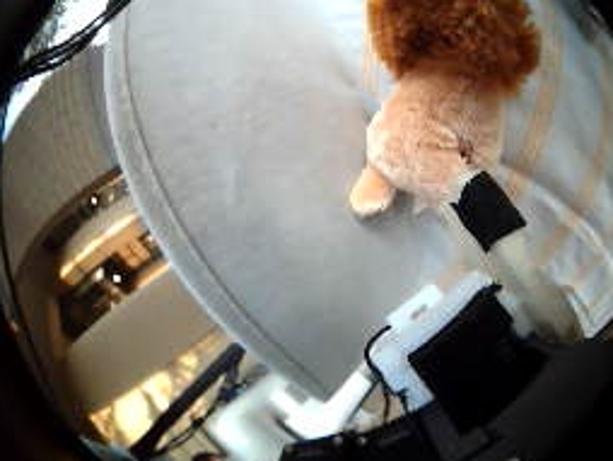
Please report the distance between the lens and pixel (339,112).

9.2 centimeters.

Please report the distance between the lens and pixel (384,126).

7.4 centimeters.

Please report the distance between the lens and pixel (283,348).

7.5 centimeters.

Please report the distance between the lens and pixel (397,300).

14.0 centimeters.

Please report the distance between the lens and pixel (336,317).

9.6 centimeters.

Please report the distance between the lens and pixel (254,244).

6.7 centimeters.

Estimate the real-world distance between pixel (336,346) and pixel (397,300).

7.2 centimeters.

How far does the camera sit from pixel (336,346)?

9.7 centimeters.

